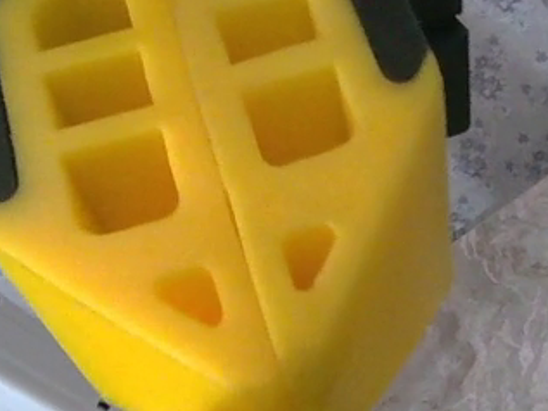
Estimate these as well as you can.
Relative to the camera, the surface at (407, 401) sits at a depth of 0.554 metres.
The estimated depth of the surface at (410, 158) from the camera is 0.068 metres.
The surface at (500, 175) appears at a camera distance of 0.730 metres.
Along the camera's viewing axis, the surface at (192, 202) is 0.068 metres out.
A straight line from the surface at (410, 158) to the surface at (433, 121) would be 0.006 metres long.
The camera sees the surface at (116, 385) at a depth of 0.077 metres.
